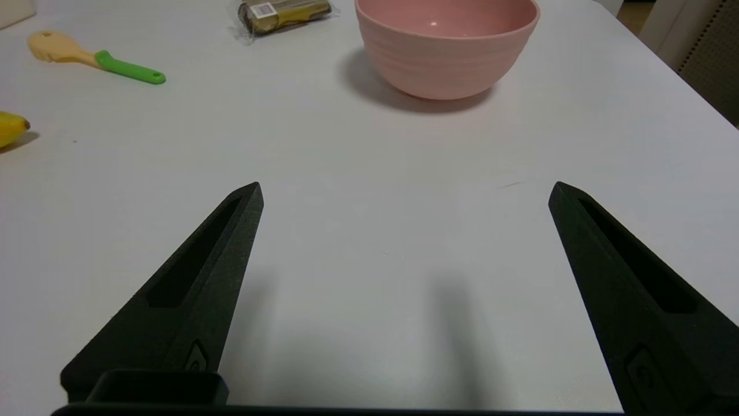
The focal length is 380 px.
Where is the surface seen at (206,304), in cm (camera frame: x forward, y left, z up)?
(7.9, 3.5, -2.0)

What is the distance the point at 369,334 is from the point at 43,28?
1.850ft

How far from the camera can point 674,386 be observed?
65 millimetres

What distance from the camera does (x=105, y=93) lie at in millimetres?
350

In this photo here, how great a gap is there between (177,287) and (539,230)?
0.212 m

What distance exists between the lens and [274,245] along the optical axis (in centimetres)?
22.6

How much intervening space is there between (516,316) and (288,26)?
42.6cm

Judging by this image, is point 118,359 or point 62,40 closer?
point 118,359

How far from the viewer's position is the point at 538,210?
0.245m

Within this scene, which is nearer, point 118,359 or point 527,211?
point 118,359

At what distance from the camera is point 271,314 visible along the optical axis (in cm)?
19.5

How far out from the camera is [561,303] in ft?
0.653

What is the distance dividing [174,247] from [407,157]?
6.65 inches

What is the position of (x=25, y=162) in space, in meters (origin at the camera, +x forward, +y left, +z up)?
(0.279, 0.261, 0.036)

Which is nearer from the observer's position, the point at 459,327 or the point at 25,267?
the point at 459,327

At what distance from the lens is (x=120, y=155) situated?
0.286m

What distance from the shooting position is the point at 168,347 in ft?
0.211

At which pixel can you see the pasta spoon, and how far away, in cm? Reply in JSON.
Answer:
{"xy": [86, 55], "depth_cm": 38.9}
